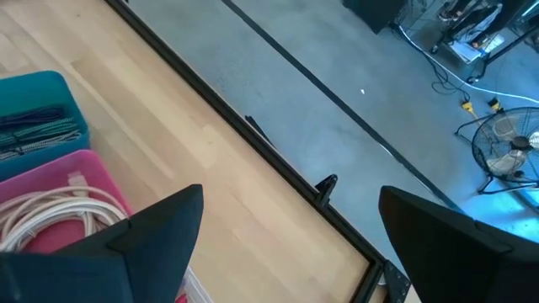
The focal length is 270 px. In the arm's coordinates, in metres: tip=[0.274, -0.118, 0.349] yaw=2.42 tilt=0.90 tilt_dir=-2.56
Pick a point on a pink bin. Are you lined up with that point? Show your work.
Pink bin: at (47, 178)
Spot straight below the gripper: (199, 271)
Gap right in the image ≈ -0.219 m
Gap up in the image ≈ 0.103 m
Image right, in the arm's axes = (cos(yaw), sin(yaw)) = (cos(2.42), sin(2.42)) = (-0.751, 0.661)
Image up, in the arm's axes = (-sin(yaw), cos(yaw)) = (-0.661, -0.751)
Move = gap right × image right + gap up × image up = -0.219 × (-0.751, 0.661) + 0.103 × (-0.661, -0.751) = (0.096, -0.222) m
New position = tip + move = (0.274, -0.118) + (0.096, -0.222) = (0.370, -0.340) m
Distance to move = √(0.096² + (-0.222)²) = 0.242 m
Lined up (within 0.02 m)? 0.242 ≥ 0.02, so no
